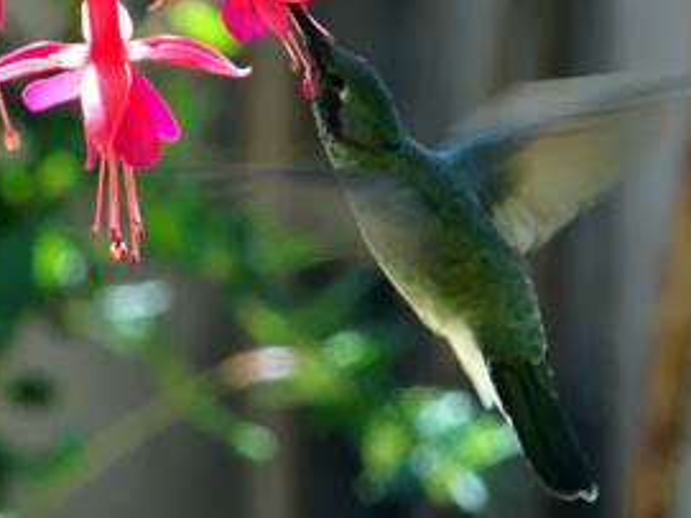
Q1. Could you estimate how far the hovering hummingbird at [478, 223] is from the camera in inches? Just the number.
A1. 18.0

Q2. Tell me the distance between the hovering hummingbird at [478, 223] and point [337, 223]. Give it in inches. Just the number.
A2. 1.1

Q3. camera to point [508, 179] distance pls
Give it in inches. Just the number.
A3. 18.0

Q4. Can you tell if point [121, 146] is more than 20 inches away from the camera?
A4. Nope

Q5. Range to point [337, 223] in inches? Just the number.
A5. 17.4

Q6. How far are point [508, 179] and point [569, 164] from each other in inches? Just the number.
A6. 0.6

